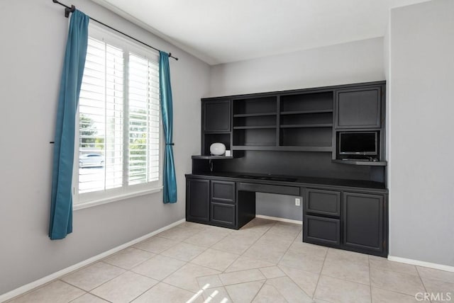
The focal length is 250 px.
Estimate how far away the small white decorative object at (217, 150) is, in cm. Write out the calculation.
Edges: (209, 149), (225, 149)
Real span: about 27.7 cm
Apparent span = 225 - 209 = 16 px
Depth = focal length * real span / apparent span = 250 * 27.7 / 16 = 432.8 cm
